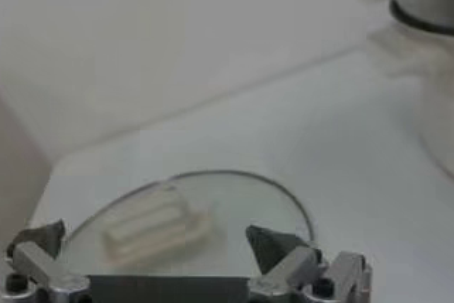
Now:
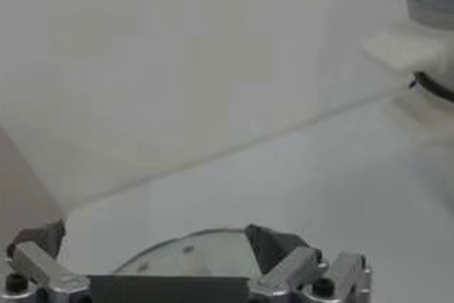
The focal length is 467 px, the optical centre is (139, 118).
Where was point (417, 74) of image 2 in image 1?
[391, 5]
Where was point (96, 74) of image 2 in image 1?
[80, 23]
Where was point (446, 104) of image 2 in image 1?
[418, 33]
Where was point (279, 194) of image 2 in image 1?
[260, 138]
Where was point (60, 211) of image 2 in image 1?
[46, 162]
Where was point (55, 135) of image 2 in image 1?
[40, 85]
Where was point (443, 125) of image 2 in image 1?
[415, 54]
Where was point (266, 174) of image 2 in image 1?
[248, 121]
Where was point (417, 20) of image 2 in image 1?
out of view
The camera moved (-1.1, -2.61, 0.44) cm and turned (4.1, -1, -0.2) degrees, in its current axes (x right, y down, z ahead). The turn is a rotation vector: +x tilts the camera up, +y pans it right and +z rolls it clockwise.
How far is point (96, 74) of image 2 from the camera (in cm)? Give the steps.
In image 1: (80, 23)
Lens distortion: small
With the camera's turn undone = (80, 23) rotated by (-4.1, 1, 0.2) degrees = (89, 57)
Disparity in y = 57 - 74 = -17 px
Pixels from centre = 57 - 118 = -61 px
Depth = (focal length · move down - pixels from centre · move ahead) / disparity = (467 · (-2.61) - (-61) · 0.44) / (-17) = (-1218.87 - (-26.84)) / (-17) = -1192.03 / (-17) = 70.1 cm
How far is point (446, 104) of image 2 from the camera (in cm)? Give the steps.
In image 1: (418, 33)
Lens distortion: small
With the camera's turn undone = (418, 33) rotated by (-4.1, 1, 0.2) degrees = (426, 67)
Disparity in y = 67 - 104 = -37 px
Pixels from centre = 67 - 118 = -51 px
Depth = (focal length · move down - pixels from centre · move ahead) / disparity = (467 · (-2.61) - (-51) · 0.44) / (-37) = (-1218.87 - (-22.44)) / (-37) = -1196.43 / (-37) = 32.3 cm
